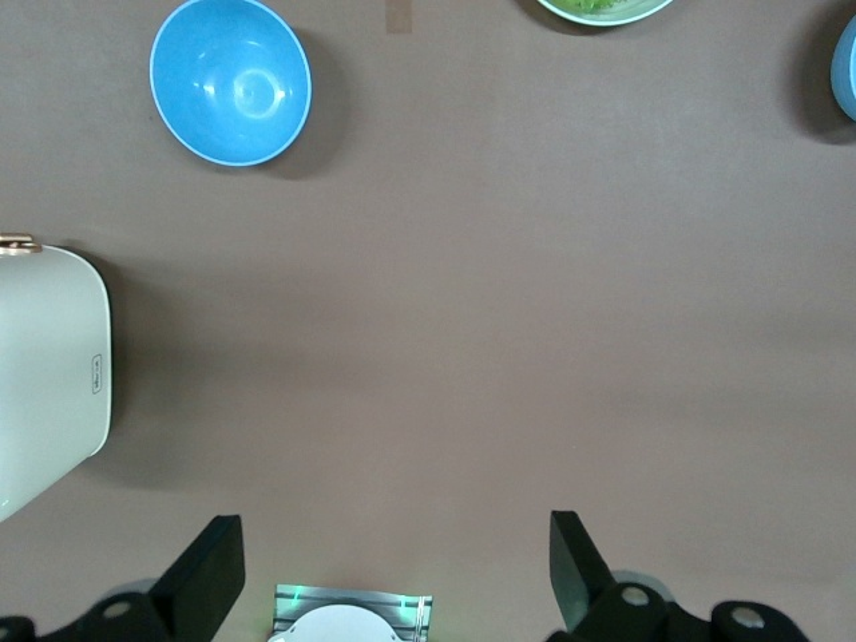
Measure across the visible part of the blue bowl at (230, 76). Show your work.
Actual span ~ 13.5 cm
Edge pixels: (151, 82), (310, 82)
Apparent span = 310 - 151 = 159 px
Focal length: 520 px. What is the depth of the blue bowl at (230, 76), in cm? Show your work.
Distance from the camera = focal length * actual span / apparent span = 520 * 13.5 / 159 = 44.2 cm
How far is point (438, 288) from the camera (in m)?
0.542
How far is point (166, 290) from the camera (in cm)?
53.6
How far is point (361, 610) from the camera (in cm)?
64.3
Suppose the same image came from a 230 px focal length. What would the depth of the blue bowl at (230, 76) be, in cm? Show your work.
Distance from the camera = focal length * actual span / apparent span = 230 * 13.5 / 159 = 19.5 cm
